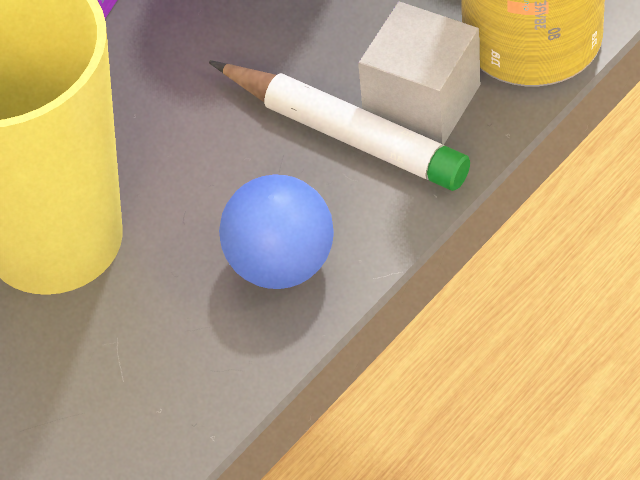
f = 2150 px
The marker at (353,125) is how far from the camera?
78.4 cm.
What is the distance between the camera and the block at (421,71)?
77.1 cm.
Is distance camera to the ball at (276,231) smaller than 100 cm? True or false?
True.
